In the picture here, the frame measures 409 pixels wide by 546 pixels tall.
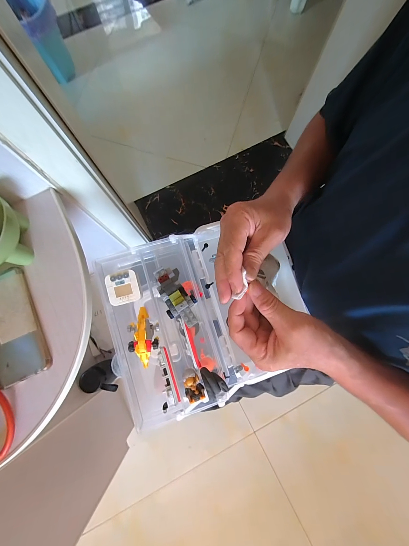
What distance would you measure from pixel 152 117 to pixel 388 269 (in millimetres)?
1468

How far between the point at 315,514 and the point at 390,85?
1.225 metres

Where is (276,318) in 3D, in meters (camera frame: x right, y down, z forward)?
(0.080, 0.050, 0.243)

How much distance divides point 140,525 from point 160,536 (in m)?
0.089

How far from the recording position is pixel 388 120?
0.207 metres

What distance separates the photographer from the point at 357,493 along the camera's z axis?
2.685ft

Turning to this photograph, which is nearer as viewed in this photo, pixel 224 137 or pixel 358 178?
pixel 358 178

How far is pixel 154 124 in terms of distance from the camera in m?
1.306

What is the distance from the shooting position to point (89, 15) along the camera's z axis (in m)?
1.039

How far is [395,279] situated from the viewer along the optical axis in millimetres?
206

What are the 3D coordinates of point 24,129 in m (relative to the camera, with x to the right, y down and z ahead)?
(-0.236, -0.187, 0.285)

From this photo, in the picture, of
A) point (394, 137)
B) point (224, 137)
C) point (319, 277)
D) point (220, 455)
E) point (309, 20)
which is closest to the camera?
point (394, 137)

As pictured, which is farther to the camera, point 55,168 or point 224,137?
point 224,137

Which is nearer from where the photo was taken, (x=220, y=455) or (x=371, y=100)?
(x=371, y=100)

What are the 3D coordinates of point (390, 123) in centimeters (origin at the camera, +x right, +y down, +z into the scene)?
(17.4, -14.0, 20.4)

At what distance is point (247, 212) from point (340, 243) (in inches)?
4.69

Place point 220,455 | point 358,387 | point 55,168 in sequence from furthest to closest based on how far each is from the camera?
point 220,455 → point 55,168 → point 358,387

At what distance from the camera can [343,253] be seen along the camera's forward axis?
0.852ft

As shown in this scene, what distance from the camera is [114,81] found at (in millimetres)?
1009

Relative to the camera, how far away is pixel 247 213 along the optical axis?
25.7 centimetres

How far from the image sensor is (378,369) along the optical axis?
0.843ft

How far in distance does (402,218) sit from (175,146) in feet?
4.974

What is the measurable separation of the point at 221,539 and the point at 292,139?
1.588m
